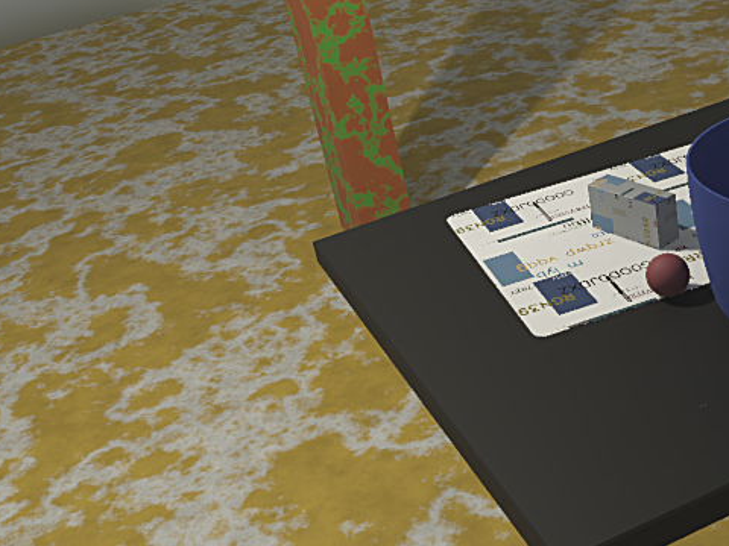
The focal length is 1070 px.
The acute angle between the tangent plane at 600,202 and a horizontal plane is 90 deg.
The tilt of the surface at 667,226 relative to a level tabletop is 90 deg.
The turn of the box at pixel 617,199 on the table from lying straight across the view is 55 deg.
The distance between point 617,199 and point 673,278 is 143 mm.
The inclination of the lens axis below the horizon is 28 deg.
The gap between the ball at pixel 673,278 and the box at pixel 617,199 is 62 mm.
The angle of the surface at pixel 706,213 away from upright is 3 deg.
